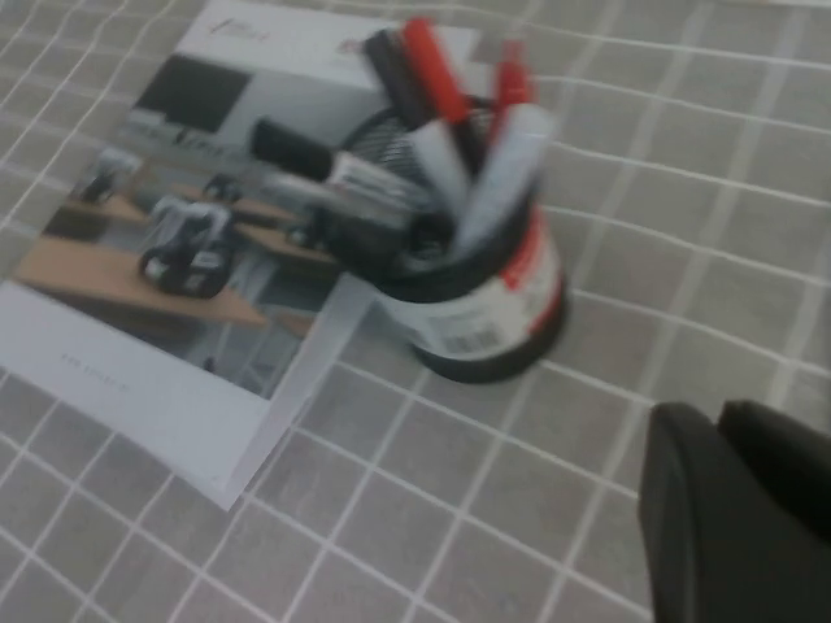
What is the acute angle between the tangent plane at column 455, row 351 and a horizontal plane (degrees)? 89 degrees
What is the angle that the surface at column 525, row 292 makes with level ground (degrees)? 88 degrees
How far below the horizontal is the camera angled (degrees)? 56 degrees
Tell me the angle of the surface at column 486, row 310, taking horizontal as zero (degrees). 89 degrees
